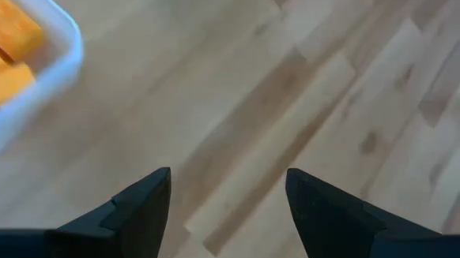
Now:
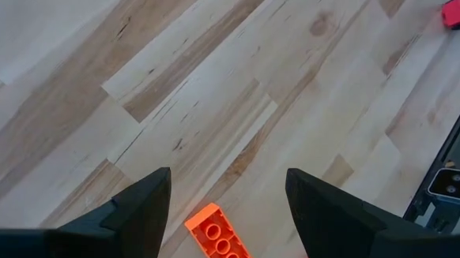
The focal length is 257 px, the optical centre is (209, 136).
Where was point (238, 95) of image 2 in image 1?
hidden
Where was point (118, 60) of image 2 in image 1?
[198, 200]
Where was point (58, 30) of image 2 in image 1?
hidden
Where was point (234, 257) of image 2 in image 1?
out of view
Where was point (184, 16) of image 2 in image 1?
[254, 152]
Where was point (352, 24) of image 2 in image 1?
[399, 138]
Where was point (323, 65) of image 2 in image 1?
[374, 182]
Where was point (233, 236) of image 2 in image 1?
out of view
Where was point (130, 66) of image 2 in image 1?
[208, 204]
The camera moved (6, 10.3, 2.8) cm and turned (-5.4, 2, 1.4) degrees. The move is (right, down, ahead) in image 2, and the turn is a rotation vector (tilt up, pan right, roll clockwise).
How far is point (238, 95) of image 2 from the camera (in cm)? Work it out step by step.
In image 1: hidden, so can't triangulate
Depth: about 25.5 cm
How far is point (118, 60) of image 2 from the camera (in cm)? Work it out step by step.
In image 1: (198, 200)
Lens distortion: small
Corrected for the turn = (198, 200) rotated by (5.4, -2, -1.4) degrees = (191, 175)
Parallax in y = 175 - 60 = 115 px
Pixels from centre = 175 - 136 = 39 px
Depth = (focal length * move down - pixels from centre * move ahead) / parallax = (257 * 10.3 - 39 * 2.8) / 115 = (2647.1 - 109.2) / 115 = 2537.9 / 115 = 22.1 cm
